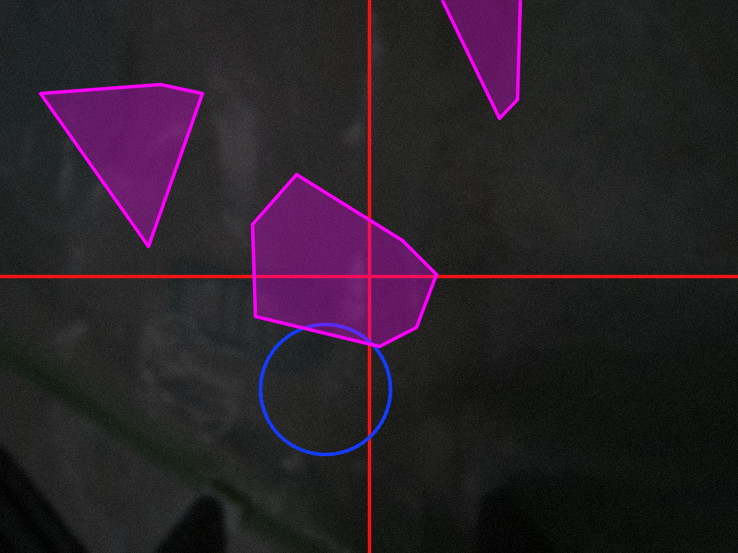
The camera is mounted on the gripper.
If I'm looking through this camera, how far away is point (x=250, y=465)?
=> The depth is 0.127 m.
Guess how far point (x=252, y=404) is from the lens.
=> Roughly 0.125 m.
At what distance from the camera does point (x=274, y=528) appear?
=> Around 0.123 m.
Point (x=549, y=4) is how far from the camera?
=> Estimated at 0.088 m.
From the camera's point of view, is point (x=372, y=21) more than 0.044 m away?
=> yes
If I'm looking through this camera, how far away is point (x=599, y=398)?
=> Maybe 0.089 m.
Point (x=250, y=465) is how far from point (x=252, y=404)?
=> About 0.018 m apart.
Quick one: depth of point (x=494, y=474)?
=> I'd say 0.099 m.
